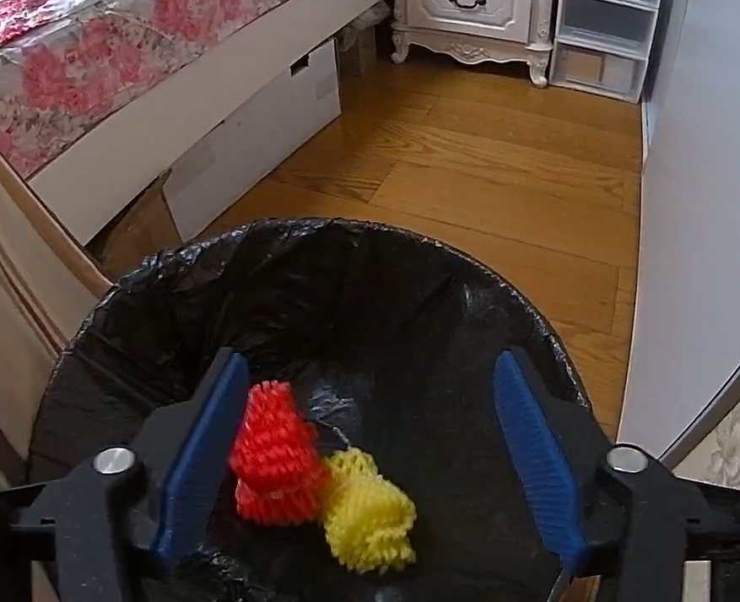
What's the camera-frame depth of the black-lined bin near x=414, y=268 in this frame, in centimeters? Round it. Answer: It's about 30 cm away.
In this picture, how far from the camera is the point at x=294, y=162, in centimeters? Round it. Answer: 132 cm, roughly.
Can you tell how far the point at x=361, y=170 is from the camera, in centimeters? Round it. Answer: That's 128 cm.
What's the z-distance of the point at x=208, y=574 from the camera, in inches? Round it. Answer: Roughly 9 in.
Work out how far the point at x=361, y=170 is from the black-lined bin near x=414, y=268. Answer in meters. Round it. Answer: Around 1.02 m.
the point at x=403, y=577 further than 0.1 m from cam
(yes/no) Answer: yes
